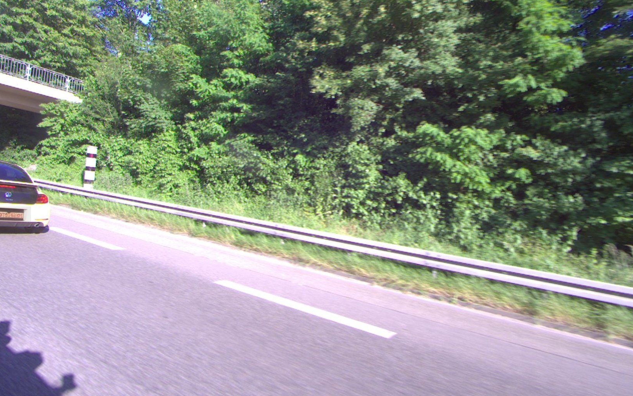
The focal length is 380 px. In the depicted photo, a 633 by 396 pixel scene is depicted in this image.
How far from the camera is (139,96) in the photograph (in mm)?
18441

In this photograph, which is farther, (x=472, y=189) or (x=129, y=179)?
(x=129, y=179)

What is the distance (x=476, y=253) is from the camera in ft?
31.4

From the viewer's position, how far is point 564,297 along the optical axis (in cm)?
650

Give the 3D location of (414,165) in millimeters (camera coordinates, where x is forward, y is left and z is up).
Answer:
(12018, -3095, 989)

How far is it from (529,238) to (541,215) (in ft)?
2.31

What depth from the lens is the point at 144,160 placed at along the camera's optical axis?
59.4ft

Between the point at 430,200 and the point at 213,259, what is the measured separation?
627cm

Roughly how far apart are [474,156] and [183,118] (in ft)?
48.0

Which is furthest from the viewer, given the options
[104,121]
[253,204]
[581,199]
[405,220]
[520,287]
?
[104,121]

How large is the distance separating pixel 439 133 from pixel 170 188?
1123 cm

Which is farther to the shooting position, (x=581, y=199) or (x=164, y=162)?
(x=164, y=162)

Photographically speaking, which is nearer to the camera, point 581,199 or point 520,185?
point 581,199

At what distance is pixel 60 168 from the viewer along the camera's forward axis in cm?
2290

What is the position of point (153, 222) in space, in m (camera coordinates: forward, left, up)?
(12.44, 5.24, -0.76)

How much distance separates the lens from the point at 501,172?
36.2 feet

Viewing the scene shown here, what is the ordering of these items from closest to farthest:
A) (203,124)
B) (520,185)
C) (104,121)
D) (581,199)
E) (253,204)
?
1. (581,199)
2. (520,185)
3. (253,204)
4. (203,124)
5. (104,121)

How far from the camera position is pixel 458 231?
32.4 feet

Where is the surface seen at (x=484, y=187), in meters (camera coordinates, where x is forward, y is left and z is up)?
(10.24, -4.56, 0.27)

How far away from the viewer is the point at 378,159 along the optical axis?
463 inches

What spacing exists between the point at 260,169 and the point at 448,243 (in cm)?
733

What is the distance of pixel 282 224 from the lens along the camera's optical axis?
464 inches

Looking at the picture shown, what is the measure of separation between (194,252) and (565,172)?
30.5ft
